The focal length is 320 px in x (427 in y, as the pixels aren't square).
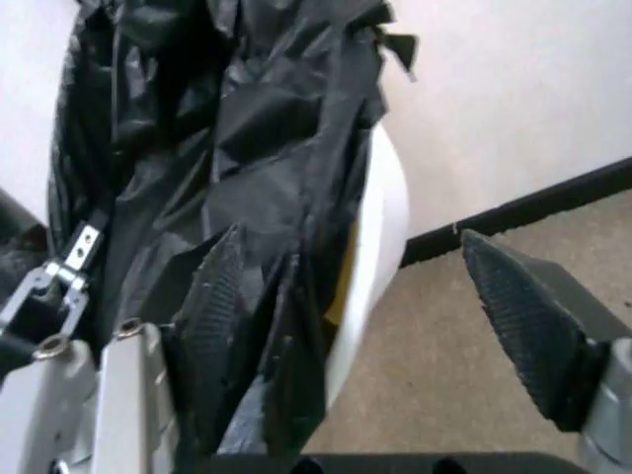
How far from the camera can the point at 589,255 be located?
53.0cm

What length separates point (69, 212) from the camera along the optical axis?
23.0 cm

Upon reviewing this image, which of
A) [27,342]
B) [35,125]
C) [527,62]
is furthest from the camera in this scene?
[35,125]

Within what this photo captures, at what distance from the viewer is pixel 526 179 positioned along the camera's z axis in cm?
55.7

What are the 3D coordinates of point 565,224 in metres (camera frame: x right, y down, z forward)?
(0.457, -0.019, 0.571)

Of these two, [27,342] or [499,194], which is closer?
[27,342]

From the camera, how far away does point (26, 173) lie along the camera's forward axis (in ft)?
1.997

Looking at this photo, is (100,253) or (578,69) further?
(578,69)

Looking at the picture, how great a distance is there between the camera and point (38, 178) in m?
0.614

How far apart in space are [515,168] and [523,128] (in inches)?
2.40

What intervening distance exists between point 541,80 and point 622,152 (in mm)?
199

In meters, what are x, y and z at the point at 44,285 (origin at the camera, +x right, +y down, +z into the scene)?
(-0.173, 0.023, 0.203)

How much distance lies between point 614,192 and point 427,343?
0.380 m

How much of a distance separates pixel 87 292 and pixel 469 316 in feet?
1.879

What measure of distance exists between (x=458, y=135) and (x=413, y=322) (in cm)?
27.4

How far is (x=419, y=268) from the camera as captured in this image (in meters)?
0.673

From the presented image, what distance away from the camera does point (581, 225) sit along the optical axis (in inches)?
21.94

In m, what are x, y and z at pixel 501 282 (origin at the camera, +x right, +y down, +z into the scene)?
(0.060, 0.010, 0.101)

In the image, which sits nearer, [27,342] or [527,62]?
[27,342]

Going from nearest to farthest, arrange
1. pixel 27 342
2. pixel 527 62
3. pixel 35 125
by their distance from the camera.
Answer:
pixel 27 342
pixel 527 62
pixel 35 125

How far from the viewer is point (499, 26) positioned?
1.371ft

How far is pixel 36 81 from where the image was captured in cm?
49.6

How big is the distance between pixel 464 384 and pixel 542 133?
12.93 inches
